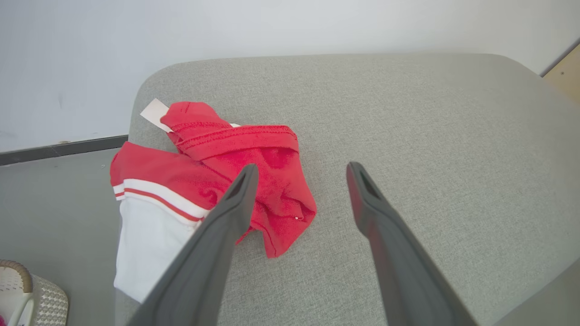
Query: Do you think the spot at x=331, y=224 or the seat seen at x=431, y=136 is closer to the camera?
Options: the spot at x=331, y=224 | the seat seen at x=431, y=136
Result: the spot at x=331, y=224
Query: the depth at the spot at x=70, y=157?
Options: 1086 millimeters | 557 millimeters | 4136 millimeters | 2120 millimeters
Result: 557 millimeters
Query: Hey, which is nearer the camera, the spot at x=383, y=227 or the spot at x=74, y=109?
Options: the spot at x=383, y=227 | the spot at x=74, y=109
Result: the spot at x=383, y=227
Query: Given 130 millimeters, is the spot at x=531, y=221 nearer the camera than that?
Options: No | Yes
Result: No
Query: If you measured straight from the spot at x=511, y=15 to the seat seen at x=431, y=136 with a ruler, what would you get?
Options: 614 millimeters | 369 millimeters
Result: 614 millimeters
